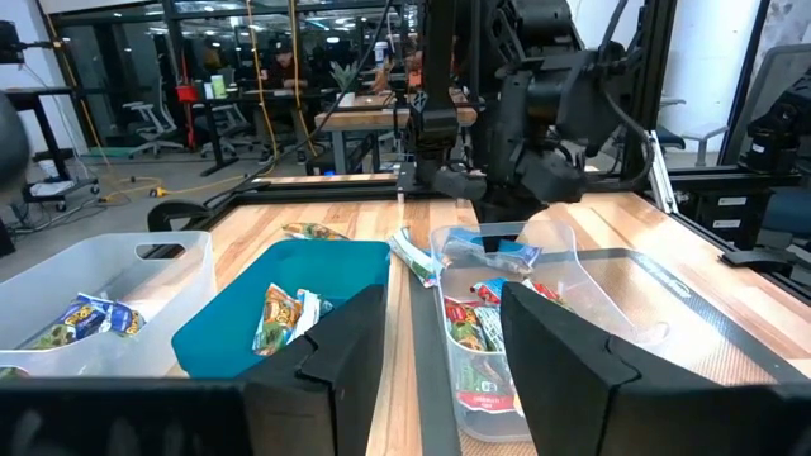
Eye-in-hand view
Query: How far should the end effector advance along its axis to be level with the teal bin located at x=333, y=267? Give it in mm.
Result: 302 mm
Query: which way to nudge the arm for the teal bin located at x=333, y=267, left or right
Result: left
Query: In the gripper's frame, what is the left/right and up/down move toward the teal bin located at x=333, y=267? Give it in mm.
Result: 91 mm to the left; 130 mm down
